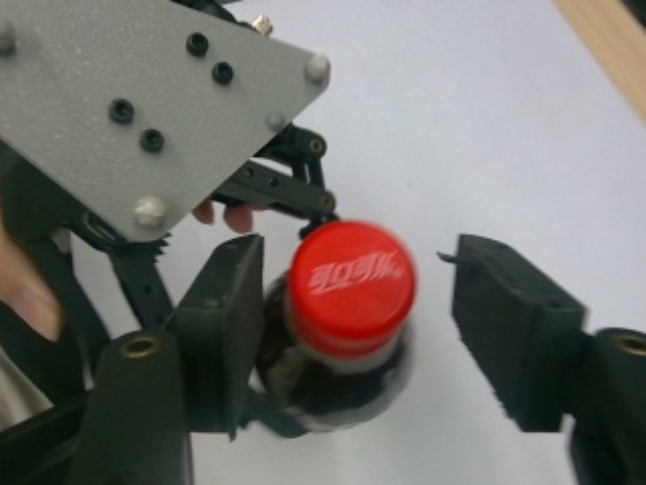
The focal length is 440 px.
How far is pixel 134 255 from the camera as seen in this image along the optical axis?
0.131 m

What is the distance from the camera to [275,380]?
14.2 cm

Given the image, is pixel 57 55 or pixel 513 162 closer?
pixel 57 55

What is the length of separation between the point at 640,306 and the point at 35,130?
38.1 cm

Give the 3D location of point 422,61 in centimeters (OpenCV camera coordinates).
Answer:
(9.3, -16.9, 40.9)

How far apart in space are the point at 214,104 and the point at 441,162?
0.995ft

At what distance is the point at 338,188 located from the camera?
0.354m

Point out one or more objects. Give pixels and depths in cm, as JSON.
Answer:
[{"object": "cap", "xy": [352, 289], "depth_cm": 10.7}]

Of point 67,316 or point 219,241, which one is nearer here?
point 67,316

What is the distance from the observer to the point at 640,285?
0.328 m

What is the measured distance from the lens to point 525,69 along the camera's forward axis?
409 mm

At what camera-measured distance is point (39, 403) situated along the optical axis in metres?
0.309

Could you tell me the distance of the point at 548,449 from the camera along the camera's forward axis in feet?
0.925

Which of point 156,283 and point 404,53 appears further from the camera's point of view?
point 404,53

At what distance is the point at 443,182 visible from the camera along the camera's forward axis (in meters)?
0.359

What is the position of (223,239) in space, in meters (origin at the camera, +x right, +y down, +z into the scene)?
(-0.075, -0.002, 0.332)

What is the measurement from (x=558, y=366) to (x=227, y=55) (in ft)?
0.281
